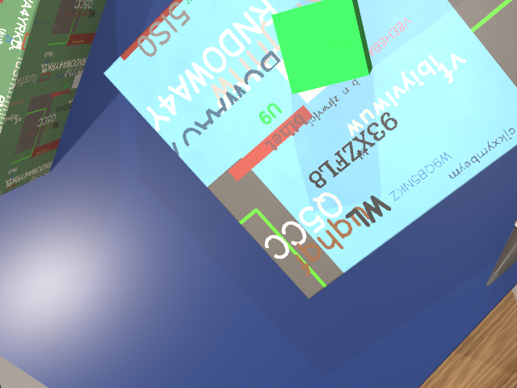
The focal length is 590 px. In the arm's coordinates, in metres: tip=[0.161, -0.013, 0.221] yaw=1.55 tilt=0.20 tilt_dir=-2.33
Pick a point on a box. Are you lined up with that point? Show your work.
Box: at (359, 132)
Going straight down, the gripper lands at: (367, 130)
Offset right in the image ≈ -0.004 m
Offset up in the image ≈ -0.002 m
Image right, in the arm's axes = (cos(yaw), sin(yaw)) = (cos(1.55), sin(1.55)) = (0.021, 1.000)
Image up, in the arm's axes = (-sin(yaw), cos(yaw)) = (-1.000, 0.021)
Move = offset right × image right + offset up × image up = -0.004 × (0.021, 1.000) + (-0.002) × (-1.000, 0.021) = (0.002, -0.004) m
Goal = tip + move = (0.161, -0.013) + (0.002, -0.004) = (0.163, -0.017) m
Distance to move = √(0.002² + (-0.004)²) = 0.004 m
Lined up (within 0.02 m)? 0.004 < 0.02, so yes
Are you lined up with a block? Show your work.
Block: at (322, 44)
Going straight down, the gripper lands at: (367, 130)
Offset right in the image ≈ -0.020 m
Offset up in the image ≈ 0.045 m
Image right, in the arm's axes = (cos(yaw), sin(yaw)) = (cos(1.55), sin(1.55)) = (0.021, 1.000)
Image up, in the arm's axes = (-sin(yaw), cos(yaw)) = (-1.000, 0.021)
Move = offset right × image right + offset up × image up = -0.020 × (0.021, 1.000) + 0.045 × (-1.000, 0.021) = (-0.045, -0.019) m
Goal = tip + move = (0.161, -0.013) + (-0.045, -0.019) = (0.116, -0.032) m
Distance to move = √((-0.045)² + (-0.019)²) = 0.049 m
Lined up (within 0.02 m)? 0.049 ≥ 0.02, so no
